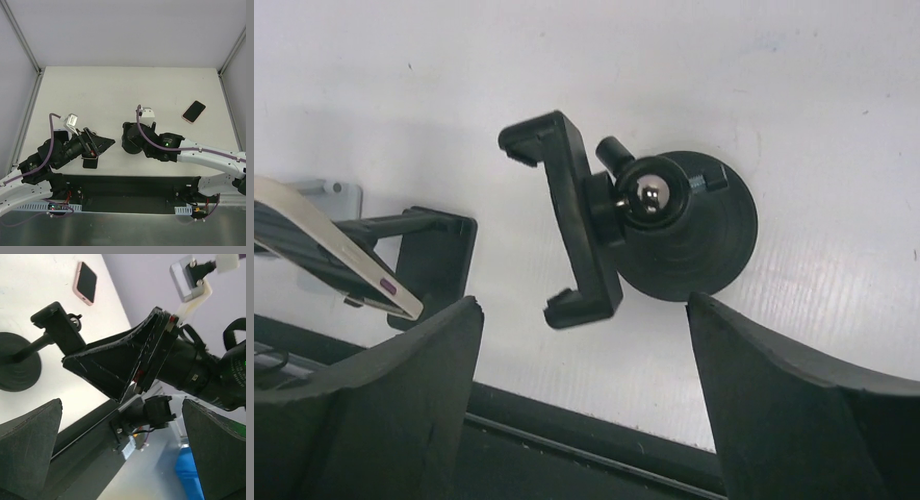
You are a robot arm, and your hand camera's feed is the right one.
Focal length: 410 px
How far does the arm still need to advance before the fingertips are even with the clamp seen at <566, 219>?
About 0.9 inches.
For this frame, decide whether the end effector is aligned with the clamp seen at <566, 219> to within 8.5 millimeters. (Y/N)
N.
